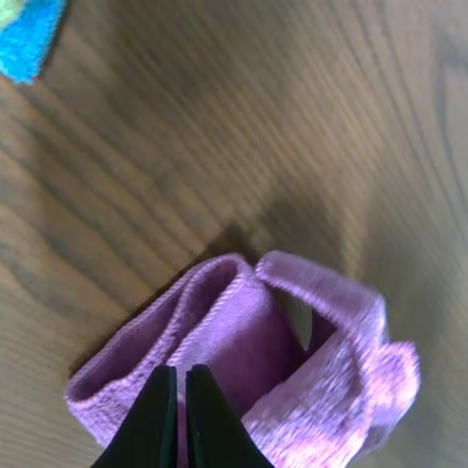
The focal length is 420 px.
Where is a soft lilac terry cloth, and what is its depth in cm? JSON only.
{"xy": [323, 398], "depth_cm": 15.0}
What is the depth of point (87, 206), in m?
0.175
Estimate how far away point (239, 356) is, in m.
0.202
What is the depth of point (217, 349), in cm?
19.5
